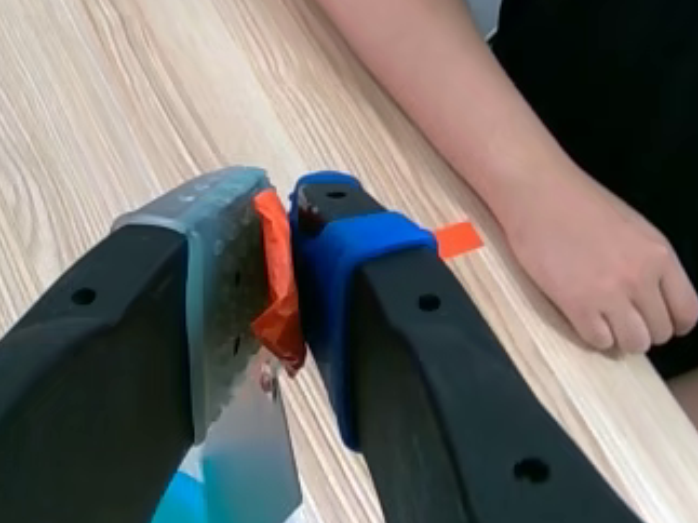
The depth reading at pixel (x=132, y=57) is 50 cm.
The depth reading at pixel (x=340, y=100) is 55 cm.
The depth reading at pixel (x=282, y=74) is 54 cm.
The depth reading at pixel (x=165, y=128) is 48 cm.
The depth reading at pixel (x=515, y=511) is 6 cm.
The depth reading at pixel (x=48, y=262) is 42 cm.
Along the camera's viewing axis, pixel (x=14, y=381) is 7 cm out.
